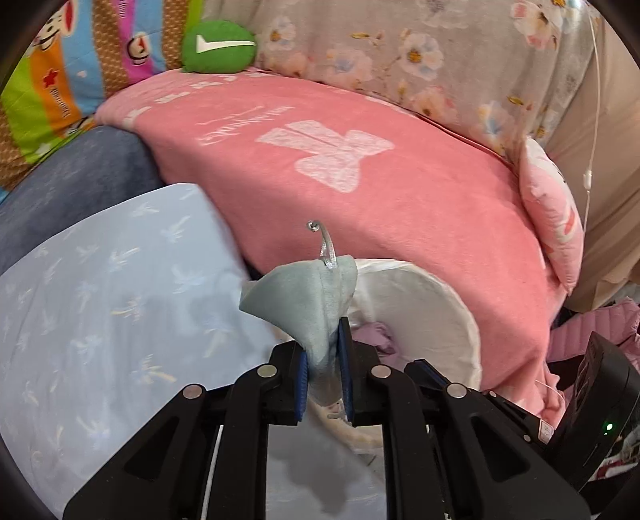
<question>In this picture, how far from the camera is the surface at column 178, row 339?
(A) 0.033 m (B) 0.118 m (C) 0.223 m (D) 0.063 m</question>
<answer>(C) 0.223 m</answer>
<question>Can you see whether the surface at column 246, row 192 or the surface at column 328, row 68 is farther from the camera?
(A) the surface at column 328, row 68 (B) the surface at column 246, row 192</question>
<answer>(A) the surface at column 328, row 68</answer>
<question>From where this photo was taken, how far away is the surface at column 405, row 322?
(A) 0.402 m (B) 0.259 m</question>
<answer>(A) 0.402 m</answer>
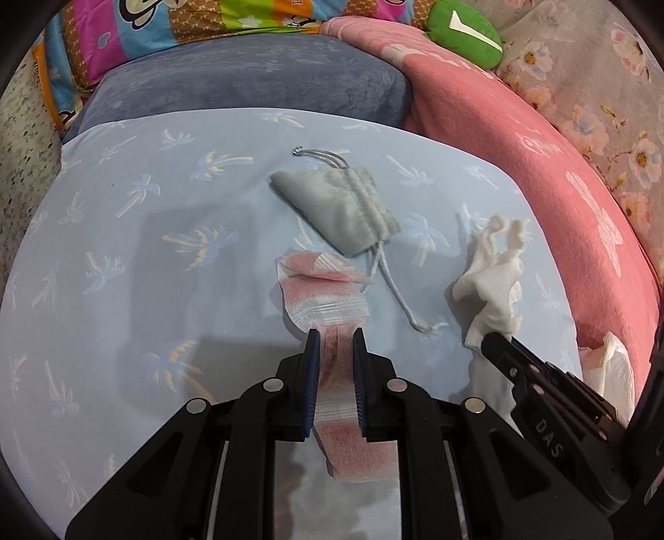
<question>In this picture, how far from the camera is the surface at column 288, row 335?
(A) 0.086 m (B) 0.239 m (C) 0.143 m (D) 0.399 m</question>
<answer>(C) 0.143 m</answer>
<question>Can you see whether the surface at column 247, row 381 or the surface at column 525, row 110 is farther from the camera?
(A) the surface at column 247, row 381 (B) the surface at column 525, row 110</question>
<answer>(B) the surface at column 525, row 110</answer>
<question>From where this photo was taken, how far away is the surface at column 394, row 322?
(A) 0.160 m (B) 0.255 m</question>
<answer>(A) 0.160 m</answer>
